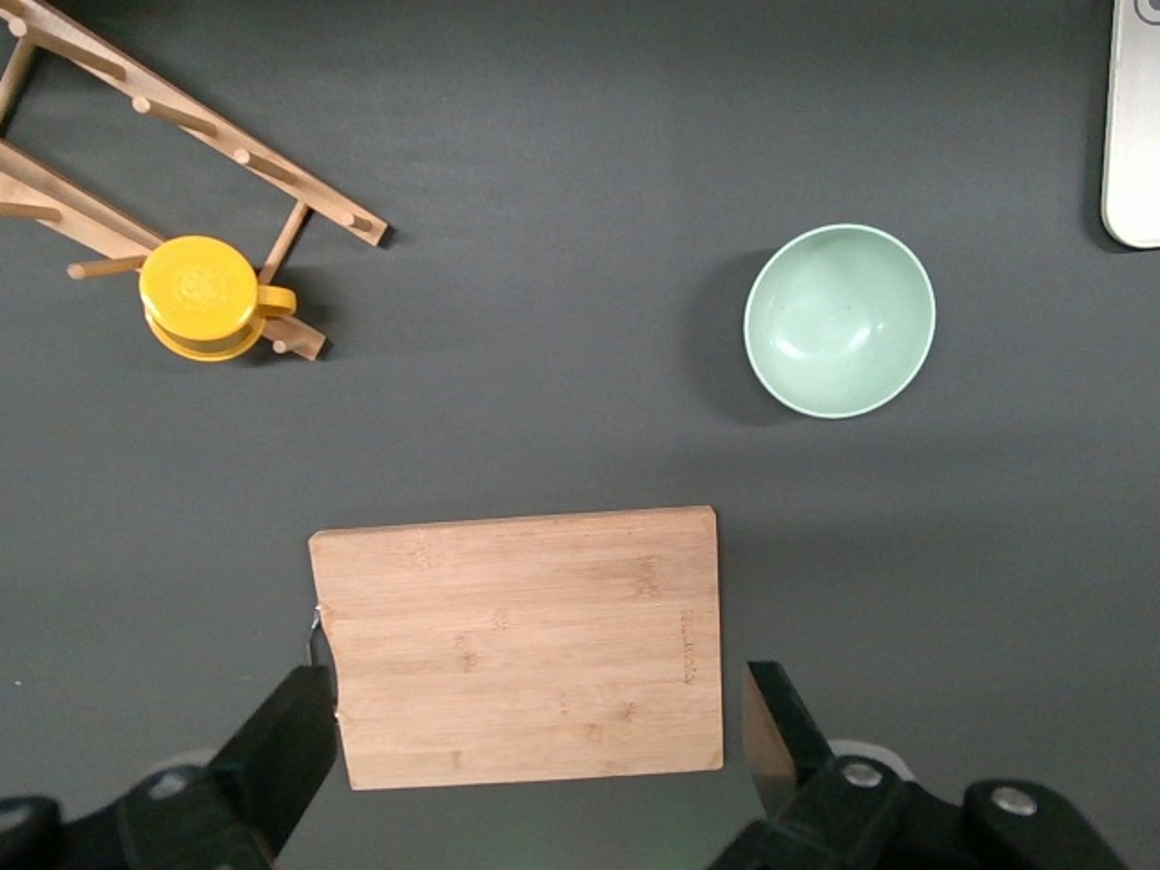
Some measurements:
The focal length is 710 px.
(1) Is the width of the pale green bowl above 7 centimeters?
Solution: Yes
(2) Checking: how far is the yellow cup from my camera right now, in centimeters?
Solution: 43.8 centimeters
(3) How far away from the viewer does the wooden cutting board sit, in centimeters?
Solution: 58.6 centimeters
